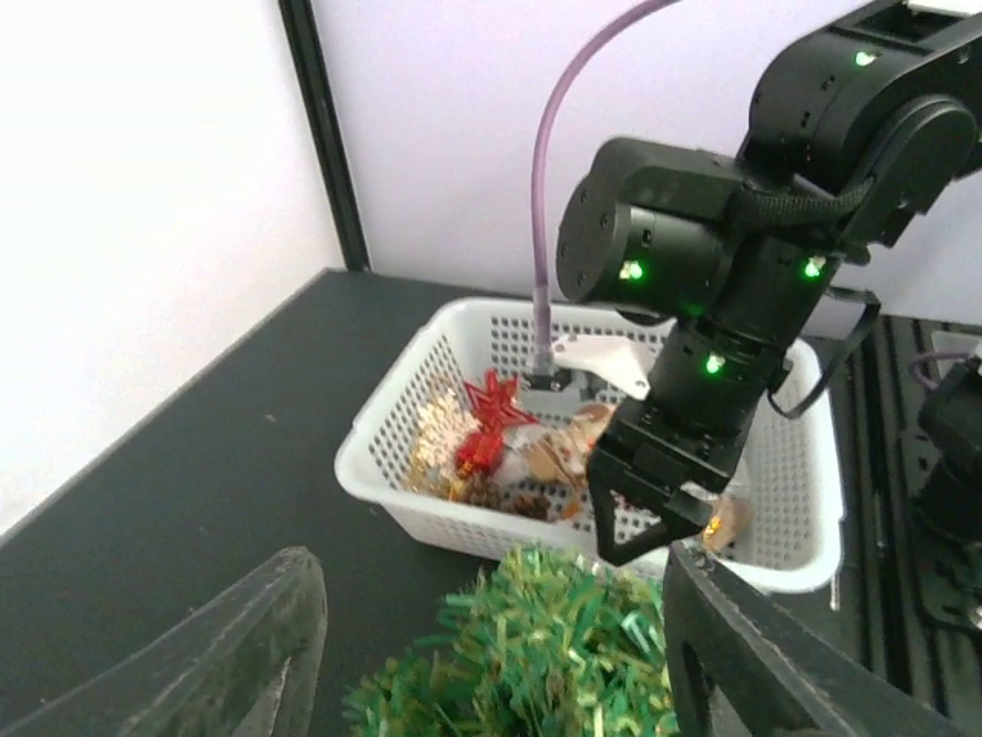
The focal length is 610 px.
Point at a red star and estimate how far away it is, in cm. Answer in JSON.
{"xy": [493, 399], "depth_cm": 59.9}
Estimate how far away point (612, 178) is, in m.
0.237
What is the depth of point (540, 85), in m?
0.708
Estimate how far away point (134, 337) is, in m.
0.643
